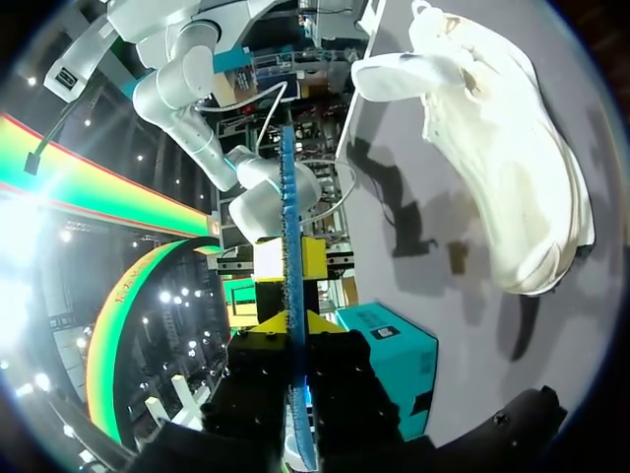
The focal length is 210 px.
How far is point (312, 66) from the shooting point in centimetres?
174.2

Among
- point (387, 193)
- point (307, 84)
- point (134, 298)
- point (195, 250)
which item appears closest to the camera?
point (387, 193)

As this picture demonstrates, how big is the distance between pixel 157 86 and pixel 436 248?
1.986 feet

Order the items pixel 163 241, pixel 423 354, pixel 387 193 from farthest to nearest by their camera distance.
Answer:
pixel 163 241
pixel 387 193
pixel 423 354

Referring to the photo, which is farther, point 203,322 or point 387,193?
point 203,322

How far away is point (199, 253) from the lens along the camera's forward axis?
19.051 ft

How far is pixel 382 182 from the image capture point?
0.48m

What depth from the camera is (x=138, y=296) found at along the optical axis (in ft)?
10.12

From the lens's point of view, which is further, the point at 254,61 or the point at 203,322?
the point at 203,322

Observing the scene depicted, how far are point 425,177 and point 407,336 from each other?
301 millimetres

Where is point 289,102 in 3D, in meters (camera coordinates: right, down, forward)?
(-0.234, -1.783, 2.412)

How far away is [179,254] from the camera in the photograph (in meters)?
4.41

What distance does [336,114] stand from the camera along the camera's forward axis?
2.53 meters

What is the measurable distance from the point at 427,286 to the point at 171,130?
630 millimetres

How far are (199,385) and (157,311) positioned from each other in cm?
253.1

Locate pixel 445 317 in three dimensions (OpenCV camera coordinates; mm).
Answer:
(232, 140, 274)

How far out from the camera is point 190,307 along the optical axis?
16.344ft

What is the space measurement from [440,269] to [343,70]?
2.48m

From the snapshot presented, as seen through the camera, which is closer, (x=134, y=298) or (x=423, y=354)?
(x=423, y=354)

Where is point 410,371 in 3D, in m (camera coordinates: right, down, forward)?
(0.187, 0.246, 0.282)

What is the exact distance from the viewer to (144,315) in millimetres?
3332

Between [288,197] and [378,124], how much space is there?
0.44 meters

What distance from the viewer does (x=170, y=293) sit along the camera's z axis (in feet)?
14.20
